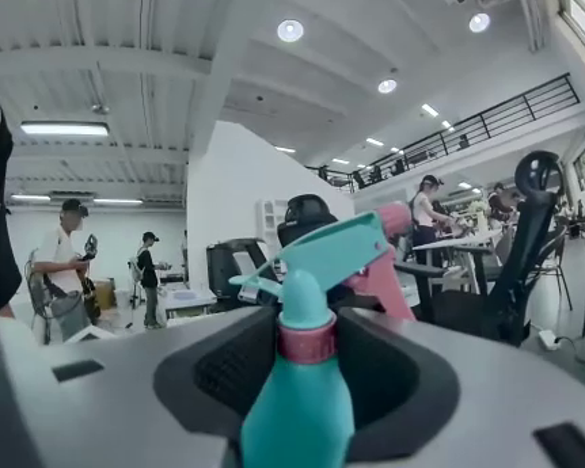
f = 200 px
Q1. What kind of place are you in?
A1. I'm in a large, bright indoor workspace with white walls, a high ceiling and a railed upper level.

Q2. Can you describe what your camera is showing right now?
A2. A teal and pink spray bottle stands close to me between dark gripper fingers over a grey surface, with several people, tables and chairs in a large white room behind it.

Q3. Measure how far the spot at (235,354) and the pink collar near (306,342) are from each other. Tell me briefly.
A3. About 3.1 centimeters.

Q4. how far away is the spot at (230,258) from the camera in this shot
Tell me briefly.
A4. About 253.4 centimeters from the camera.

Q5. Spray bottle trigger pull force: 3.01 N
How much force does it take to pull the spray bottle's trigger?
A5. 3.01 N

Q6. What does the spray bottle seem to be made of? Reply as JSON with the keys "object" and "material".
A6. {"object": "spray bottle", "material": "plastic"}

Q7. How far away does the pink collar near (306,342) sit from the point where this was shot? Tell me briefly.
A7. About 8.8 centimeters.

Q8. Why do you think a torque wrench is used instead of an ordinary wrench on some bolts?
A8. A torque wrench lets you tighten a bolt to a set torque, so it's neither too loose nor overtightened.

